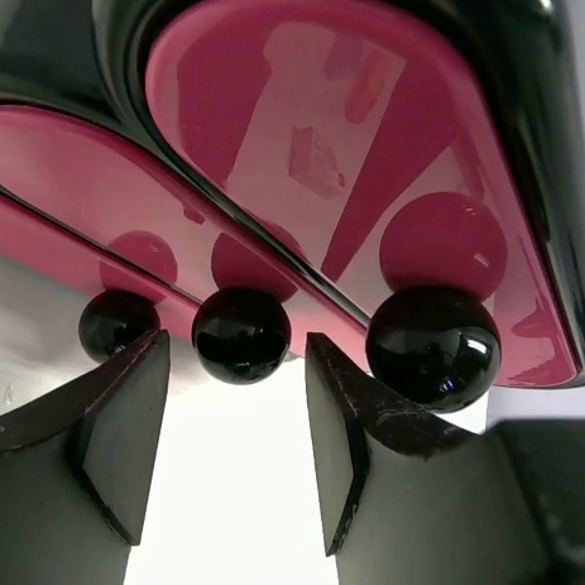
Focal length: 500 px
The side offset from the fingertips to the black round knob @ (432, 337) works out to 4.6 centimetres right.
